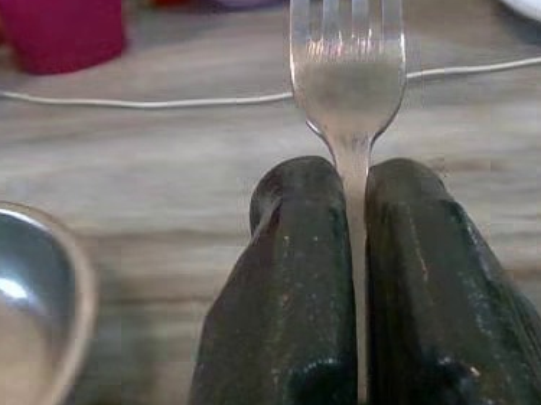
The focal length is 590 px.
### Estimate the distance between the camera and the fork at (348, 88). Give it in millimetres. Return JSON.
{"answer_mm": 120}

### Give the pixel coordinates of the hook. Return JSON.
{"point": null}

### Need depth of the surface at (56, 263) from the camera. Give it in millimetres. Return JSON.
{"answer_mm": 204}

